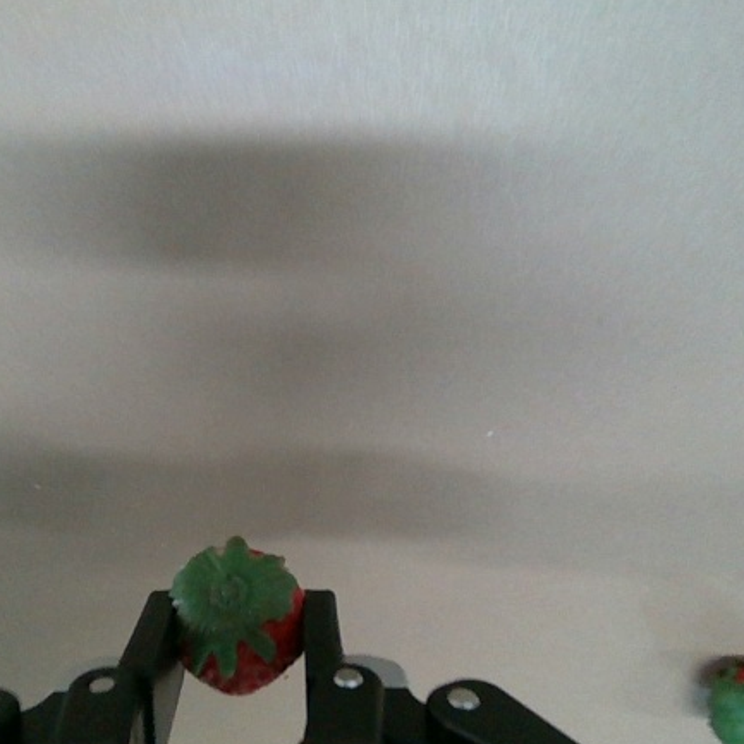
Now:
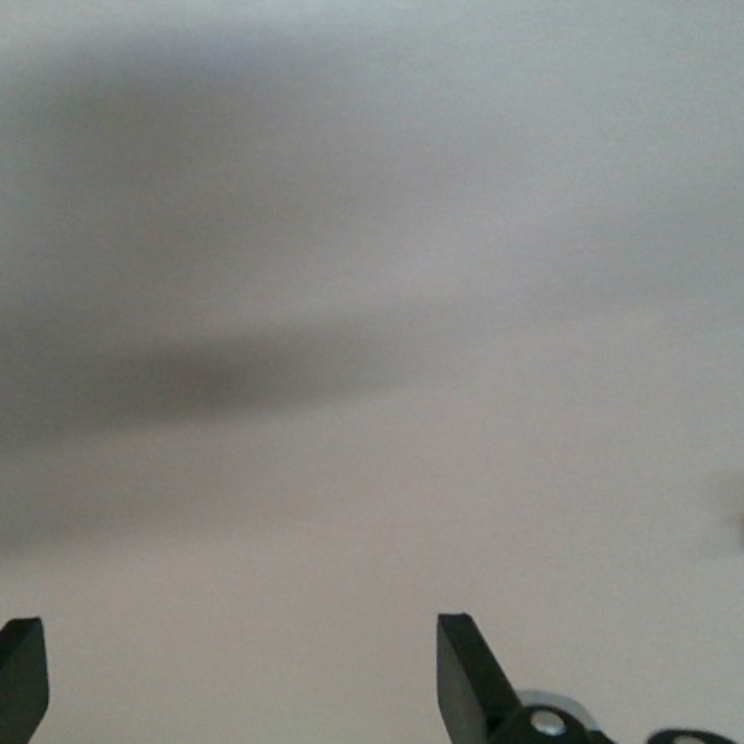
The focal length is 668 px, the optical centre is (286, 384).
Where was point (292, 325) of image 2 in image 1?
[29, 134]
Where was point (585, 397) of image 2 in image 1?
[473, 384]
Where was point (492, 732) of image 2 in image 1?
on the gripper
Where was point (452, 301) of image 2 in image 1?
[283, 156]
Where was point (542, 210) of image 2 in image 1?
[448, 25]
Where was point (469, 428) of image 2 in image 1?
[286, 389]
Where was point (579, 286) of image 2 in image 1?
[491, 182]
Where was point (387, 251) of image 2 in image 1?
[188, 38]
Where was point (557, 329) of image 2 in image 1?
[445, 251]
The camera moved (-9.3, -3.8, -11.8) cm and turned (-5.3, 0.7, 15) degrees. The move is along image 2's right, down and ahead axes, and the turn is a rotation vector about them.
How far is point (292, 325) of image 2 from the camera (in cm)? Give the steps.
Match in image 1: (29, 134)
Lens distortion: small
With the camera's turn undone = (29, 134) rotated by (5.3, -0.7, -15) degrees = (-56, 141)
Parallax in x = -56 - 292 = -348 px
Pixels from centre = -56 - 286 = -342 px
Depth = (focal length · move right - pixels from centre · move ahead) / parallax = (668 · (-9.3) - (-342) · (-11.8)) / (-348) = (-6212.4 - 4035.6) / (-348) = -10248 / (-348) = 29.4 cm
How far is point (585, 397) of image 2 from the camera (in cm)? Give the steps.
Match in image 1: (473, 384)
Lens distortion: small
With the camera's turn undone = (473, 384) rotated by (5.3, -0.7, -15) degrees = (451, 275)
Parallax in x = 451 - 585 = -134 px
Pixels from centre = 451 - 286 = 165 px
Depth = (focal length · move right - pixels from centre · move ahead) / parallax = (668 · (-9.3) - 165 · (-11.8)) / (-134) = (-6212.4 - (-1947)) / (-134) = -4265.4 / (-134) = 31.8 cm
